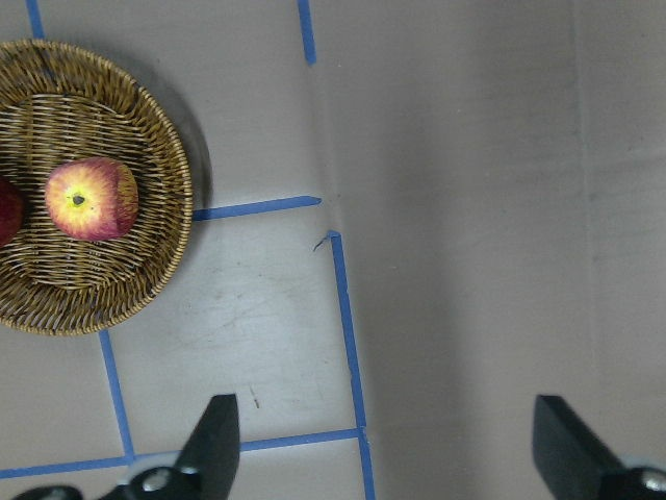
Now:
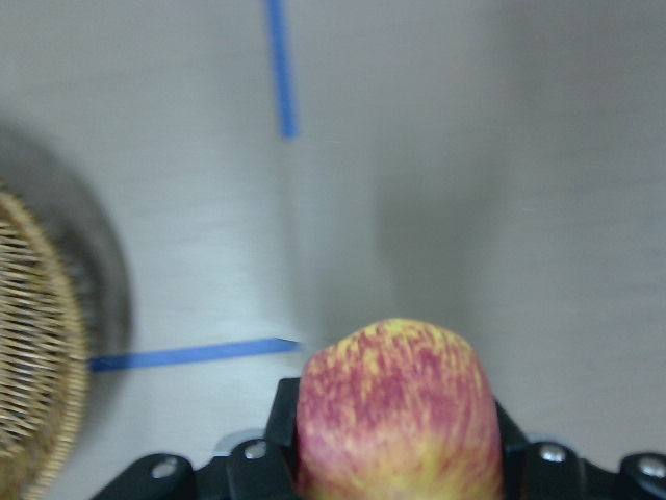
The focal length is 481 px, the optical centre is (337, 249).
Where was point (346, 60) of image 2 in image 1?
[399, 24]
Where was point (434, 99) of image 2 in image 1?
[450, 47]
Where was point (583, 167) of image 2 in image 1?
[535, 86]
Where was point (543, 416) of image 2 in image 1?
[516, 238]
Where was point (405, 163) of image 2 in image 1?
[434, 85]
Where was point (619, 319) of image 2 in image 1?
[559, 177]
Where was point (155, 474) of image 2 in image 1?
on the gripper
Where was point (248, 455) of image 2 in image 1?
on the gripper
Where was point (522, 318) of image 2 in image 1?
[503, 178]
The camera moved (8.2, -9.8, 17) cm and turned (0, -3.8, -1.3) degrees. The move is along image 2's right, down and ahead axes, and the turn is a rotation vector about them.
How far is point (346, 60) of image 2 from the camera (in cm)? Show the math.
Same point in image 1: (399, 24)
Lens distortion: small
With the camera's turn undone = (399, 24) rotated by (0, 3.8, 1.3) degrees = (437, 23)
Shift in x = 437 - 346 = 91 px
Pixels from centre = 437 - 337 = 100 px
Depth = (focal length · move right - pixels from centre · move ahead) / shift = (481 · 8.2 - 100 · 17) / 91 = (3944.2 - 1700) / 91 = 2244.2 / 91 = 24.7 cm
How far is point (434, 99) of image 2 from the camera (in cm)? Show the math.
Same point in image 1: (450, 47)
Lens distortion: small
With the camera's turn undone = (450, 47) rotated by (0, 3.8, 1.3) degrees = (489, 46)
Shift in x = 489 - 434 = 55 px
Pixels from centre = 489 - 337 = 152 px
Depth = (focal length · move right - pixels from centre · move ahead) / shift = (481 · 8.2 - 152 · 17) / 55 = (3944.2 - 2584) / 55 = 1360.2 / 55 = 24.7 cm
